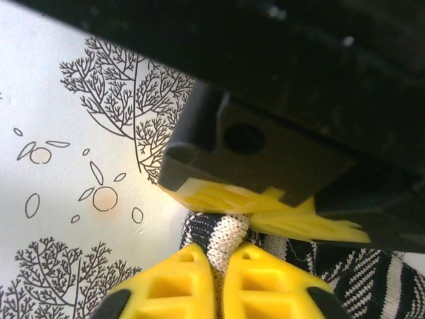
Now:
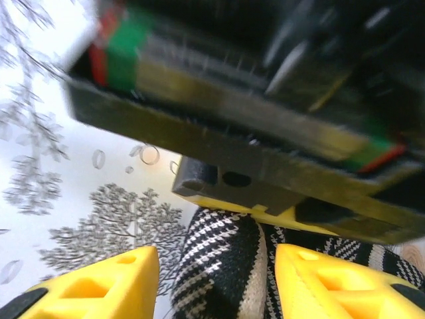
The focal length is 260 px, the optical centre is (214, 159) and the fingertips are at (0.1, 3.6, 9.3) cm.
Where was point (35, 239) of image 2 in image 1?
out of view
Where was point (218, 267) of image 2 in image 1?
out of view
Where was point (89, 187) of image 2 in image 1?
[16, 243]
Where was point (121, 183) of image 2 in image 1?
[62, 236]
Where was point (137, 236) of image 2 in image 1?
[77, 305]
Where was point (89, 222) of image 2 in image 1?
[12, 290]
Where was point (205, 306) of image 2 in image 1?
out of view
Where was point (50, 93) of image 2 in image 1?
out of view
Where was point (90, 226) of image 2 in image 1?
[13, 295]
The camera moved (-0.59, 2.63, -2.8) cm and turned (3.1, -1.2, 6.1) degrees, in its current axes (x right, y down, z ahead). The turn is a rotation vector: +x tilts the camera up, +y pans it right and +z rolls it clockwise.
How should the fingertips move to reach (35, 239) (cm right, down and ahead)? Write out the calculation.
In image 1: out of view, so can't triangulate
Depth ≈ 9.9 cm
Right of the camera = (x - centre x) · depth / focal length = (35 - 214) · 9.9 / 260 = -6.8 cm
Down from the camera = (y - centre y) · depth / focal length = (239 - 159) · 9.9 / 260 = 3.0 cm
Offset = (right, down, depth) - fingertips = (-6.8, 3.0, 9.9) - (0.1, 3.6, 9.3) = (-6.9, -0.6, 0.6) cm
If I closed now, would that point be between the fingertips? no
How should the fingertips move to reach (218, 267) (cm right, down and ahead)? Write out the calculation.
In image 1: out of view, so can't triangulate
Depth ≈ 9.3 cm
Right of the camera = (x - centre x) · depth / focal length = (218 - 214) · 9.3 / 260 = 0.1 cm
Down from the camera = (y - centre y) · depth / focal length = (267 - 159) · 9.3 / 260 = 3.9 cm
Offset = (right, down, depth) - fingertips = (0.1, 3.9, 9.3) - (0.1, 3.6, 9.3) = (0.0, 0.3, 0.0) cm
If I closed now, would that point be between the fingertips? yes
